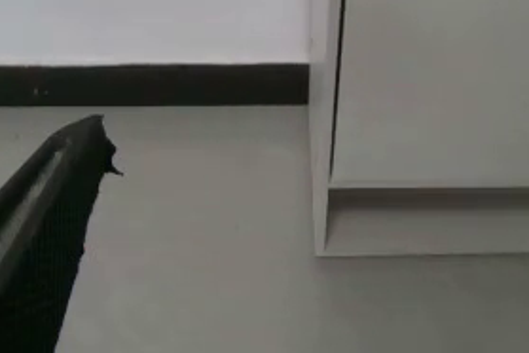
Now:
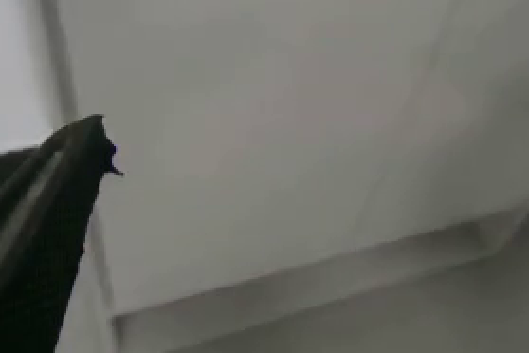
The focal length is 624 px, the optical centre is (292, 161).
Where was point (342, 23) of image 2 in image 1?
out of view
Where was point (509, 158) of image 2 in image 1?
out of view
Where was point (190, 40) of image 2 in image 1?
out of view
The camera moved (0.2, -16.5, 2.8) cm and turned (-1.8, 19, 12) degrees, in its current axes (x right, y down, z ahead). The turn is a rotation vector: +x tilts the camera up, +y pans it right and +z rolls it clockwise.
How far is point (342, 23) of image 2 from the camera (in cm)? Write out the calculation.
Same point in image 1: out of view, so can't triangulate
Depth by eye ≈ 34.9 cm
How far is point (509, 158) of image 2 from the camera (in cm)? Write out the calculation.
Same point in image 1: out of view, so can't triangulate
Depth by eye ≈ 56.0 cm
